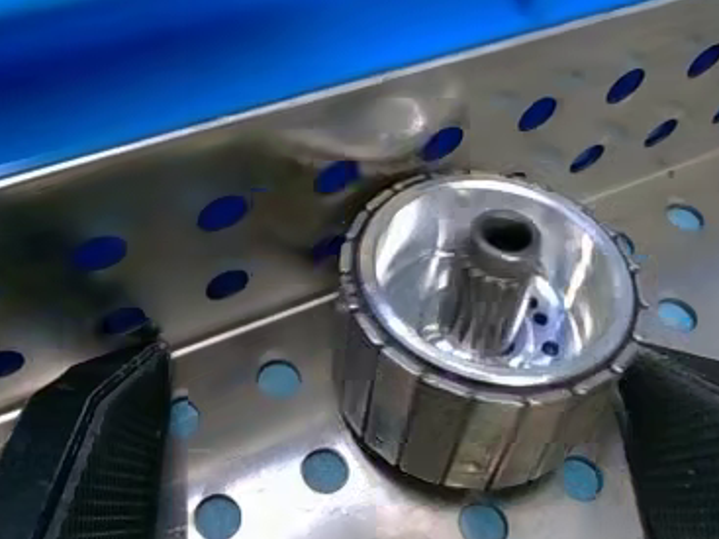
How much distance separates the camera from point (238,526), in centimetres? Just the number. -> 9.7
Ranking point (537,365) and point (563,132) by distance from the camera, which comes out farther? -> point (563,132)
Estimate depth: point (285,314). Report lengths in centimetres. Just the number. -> 11.6
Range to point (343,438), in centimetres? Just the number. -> 10.6
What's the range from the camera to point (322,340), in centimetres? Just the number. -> 11.4
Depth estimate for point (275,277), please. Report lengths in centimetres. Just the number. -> 10.8
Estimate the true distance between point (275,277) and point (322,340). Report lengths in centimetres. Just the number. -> 1.3
